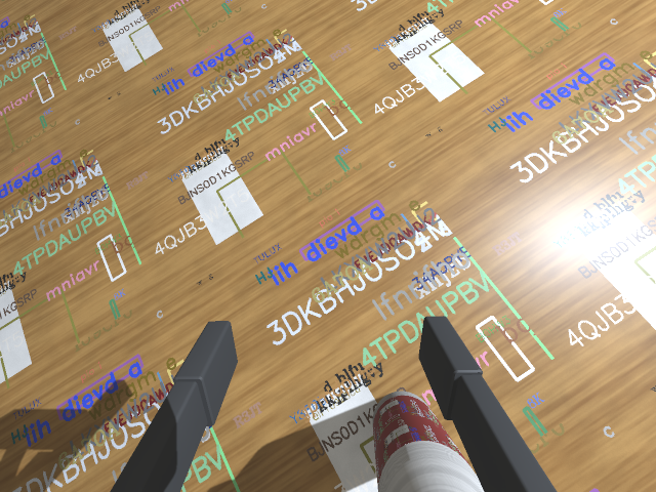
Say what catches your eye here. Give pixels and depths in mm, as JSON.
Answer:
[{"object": "bottle", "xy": [416, 449], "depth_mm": 163}]

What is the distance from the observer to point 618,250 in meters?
0.286

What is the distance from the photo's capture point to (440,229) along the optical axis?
1.029ft

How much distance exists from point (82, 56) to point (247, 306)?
50.3 cm

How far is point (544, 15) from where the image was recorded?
14.23 inches

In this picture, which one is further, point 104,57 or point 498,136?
point 104,57

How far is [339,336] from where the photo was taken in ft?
0.985

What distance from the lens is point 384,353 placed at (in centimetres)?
29.1

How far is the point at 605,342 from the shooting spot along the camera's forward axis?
26.9 centimetres

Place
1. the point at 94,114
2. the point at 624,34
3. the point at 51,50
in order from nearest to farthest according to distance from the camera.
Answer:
the point at 624,34 < the point at 94,114 < the point at 51,50

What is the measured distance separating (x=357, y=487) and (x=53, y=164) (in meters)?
0.572

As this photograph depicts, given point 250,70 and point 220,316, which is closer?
point 220,316

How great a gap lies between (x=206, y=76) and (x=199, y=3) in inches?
5.80

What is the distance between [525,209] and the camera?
307 mm

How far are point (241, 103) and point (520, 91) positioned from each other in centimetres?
36.2

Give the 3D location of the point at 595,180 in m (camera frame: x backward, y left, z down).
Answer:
(-0.305, -0.295, -0.072)

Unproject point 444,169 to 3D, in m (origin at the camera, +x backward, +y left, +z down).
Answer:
(-0.330, -0.139, -0.091)

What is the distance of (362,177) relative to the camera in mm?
340
